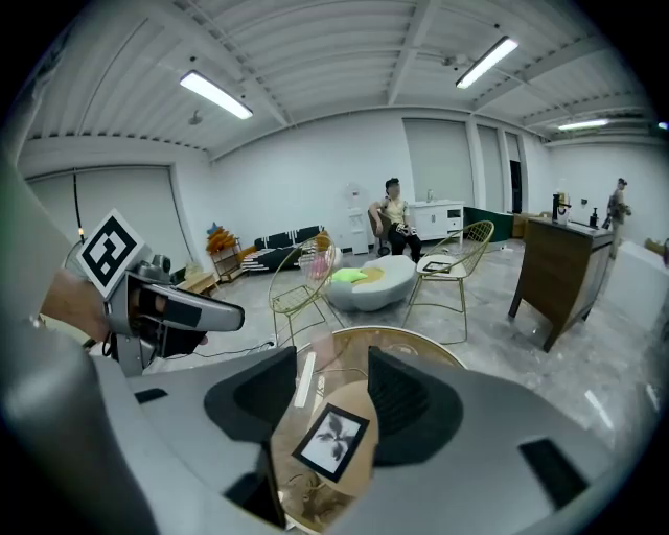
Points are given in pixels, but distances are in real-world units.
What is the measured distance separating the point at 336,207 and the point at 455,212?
2136 mm

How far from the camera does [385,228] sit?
182.9 centimetres

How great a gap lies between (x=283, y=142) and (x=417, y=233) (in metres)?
2.957

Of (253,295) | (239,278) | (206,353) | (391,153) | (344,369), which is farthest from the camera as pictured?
(239,278)

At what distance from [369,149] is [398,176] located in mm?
705

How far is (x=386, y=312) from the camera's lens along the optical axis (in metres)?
1.256

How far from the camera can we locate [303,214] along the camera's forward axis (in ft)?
9.574

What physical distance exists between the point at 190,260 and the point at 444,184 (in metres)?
5.095

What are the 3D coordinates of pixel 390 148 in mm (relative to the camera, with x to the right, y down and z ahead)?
(1022, -2226, 2317)

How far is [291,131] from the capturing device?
2.318 metres

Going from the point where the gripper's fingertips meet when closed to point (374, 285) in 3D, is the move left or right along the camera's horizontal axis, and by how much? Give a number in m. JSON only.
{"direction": "right", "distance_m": 0.303}

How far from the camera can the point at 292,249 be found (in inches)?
105.14

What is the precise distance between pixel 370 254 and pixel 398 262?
133.8 centimetres

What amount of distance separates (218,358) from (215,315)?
1403mm

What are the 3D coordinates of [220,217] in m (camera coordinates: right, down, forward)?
(-2.435, -1.185, 2.876)

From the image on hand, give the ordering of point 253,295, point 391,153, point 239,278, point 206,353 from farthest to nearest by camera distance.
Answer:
1. point 239,278
2. point 391,153
3. point 253,295
4. point 206,353

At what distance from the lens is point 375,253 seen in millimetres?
2694

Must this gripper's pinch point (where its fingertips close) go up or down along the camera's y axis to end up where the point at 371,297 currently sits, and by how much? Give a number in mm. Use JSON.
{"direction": "down", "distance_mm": 118}

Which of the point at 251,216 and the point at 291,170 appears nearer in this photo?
the point at 291,170

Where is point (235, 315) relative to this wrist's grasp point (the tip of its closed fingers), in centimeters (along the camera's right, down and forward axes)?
(-9.5, -0.9, 4.1)

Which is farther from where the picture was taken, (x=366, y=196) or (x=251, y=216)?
(x=251, y=216)

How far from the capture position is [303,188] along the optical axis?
272.4 centimetres

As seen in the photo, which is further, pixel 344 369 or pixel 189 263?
pixel 189 263

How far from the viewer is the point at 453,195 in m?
2.582

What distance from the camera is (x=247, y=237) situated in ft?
10.446

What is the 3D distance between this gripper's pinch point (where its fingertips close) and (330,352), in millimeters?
406

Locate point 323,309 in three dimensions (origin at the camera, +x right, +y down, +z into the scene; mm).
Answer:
(-93, 351, 1471)
